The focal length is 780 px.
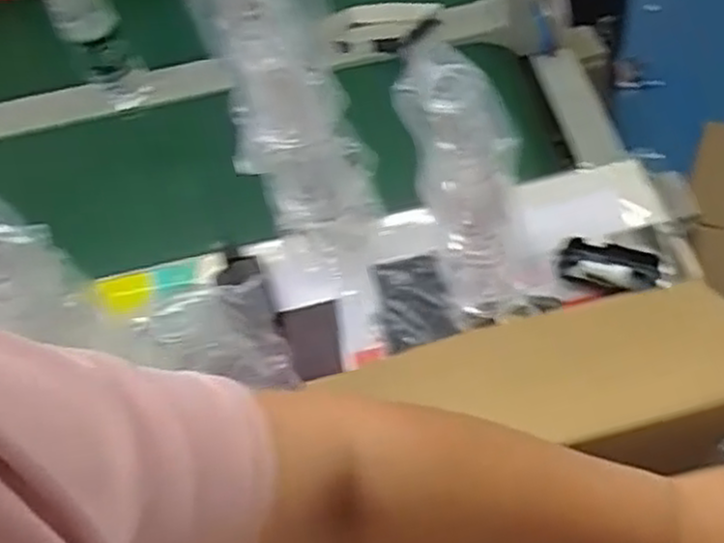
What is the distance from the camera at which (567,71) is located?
1109 mm

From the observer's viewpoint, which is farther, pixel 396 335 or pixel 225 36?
pixel 396 335

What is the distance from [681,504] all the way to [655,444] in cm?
7.3

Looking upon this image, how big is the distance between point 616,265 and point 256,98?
1.287ft

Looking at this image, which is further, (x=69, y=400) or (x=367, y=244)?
(x=367, y=244)

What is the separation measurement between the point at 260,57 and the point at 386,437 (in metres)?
0.367

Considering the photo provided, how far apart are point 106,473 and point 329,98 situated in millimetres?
442

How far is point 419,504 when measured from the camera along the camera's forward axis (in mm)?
384

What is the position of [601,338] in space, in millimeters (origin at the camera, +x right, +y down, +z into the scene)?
(192, 54, 607)

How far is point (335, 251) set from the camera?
821 mm

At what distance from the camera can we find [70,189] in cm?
125.0

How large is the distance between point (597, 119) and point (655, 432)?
2.281 ft

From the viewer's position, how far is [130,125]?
3.861 feet

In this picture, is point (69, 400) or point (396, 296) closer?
point (69, 400)

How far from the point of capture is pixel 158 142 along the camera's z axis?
1.197 meters

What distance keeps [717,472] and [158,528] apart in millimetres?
331

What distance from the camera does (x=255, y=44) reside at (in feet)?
2.056

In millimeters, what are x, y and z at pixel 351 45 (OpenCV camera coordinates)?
(-15, -328, 1113)

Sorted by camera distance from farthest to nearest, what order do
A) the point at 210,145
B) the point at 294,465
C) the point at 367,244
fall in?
1. the point at 210,145
2. the point at 367,244
3. the point at 294,465

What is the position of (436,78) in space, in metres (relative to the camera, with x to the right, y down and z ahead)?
(0.058, -0.150, 0.591)

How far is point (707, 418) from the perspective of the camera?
491mm

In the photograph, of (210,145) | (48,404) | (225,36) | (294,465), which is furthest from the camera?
(210,145)

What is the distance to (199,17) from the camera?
636 mm
